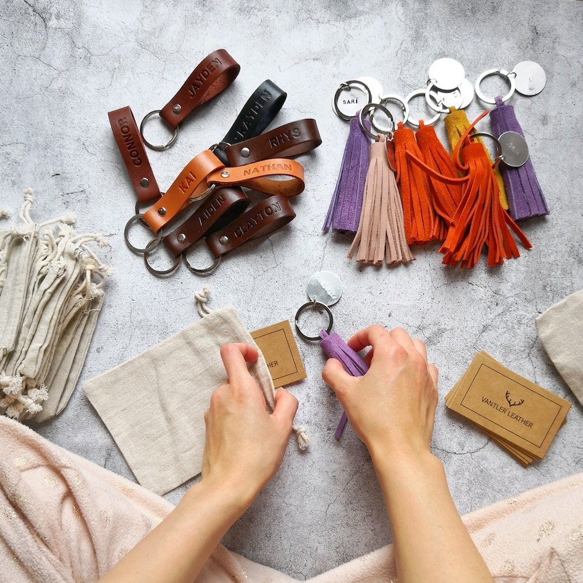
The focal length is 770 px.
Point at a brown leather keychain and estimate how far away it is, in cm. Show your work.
Location: (248, 229)
Endpoints: (188, 267), (288, 201)
Apparent size = sqrt((288 - 188)^2 + (267 - 201)^2) = 120 px
Actual size ≈ 9.9 cm
Depth = focal length * actual size / apparent size = 770 * 9.9 / 120 = 63.5 cm
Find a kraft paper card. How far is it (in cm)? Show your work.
Location: (508, 408)
Endpoints: (462, 378), (552, 437)
Apparent size = sqrt((552 - 462)^2 + (437 - 378)^2) = 108 px
Actual size ≈ 8.8 cm
Depth = focal length * actual size / apparent size = 770 * 8.8 / 108 = 62.7 cm
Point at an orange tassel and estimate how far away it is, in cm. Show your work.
Location: (477, 210)
Endpoints: (466, 129), (488, 265)
Apparent size = sqrt((488 - 466)^2 + (265 - 129)^2) = 138 px
Actual size ≈ 11.3 cm
Depth = focal length * actual size / apparent size = 770 * 11.3 / 138 = 63.1 cm
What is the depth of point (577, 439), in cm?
63.1
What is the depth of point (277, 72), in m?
0.665
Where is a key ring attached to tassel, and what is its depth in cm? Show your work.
Location: (330, 342)
Endpoints: (317, 273), (339, 438)
Apparent size = sqrt((339 - 317)^2 + (438 - 273)^2) = 166 px
Actual size ≈ 13.7 cm
Depth = focal length * actual size / apparent size = 770 * 13.7 / 166 = 63.5 cm
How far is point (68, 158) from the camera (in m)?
0.653
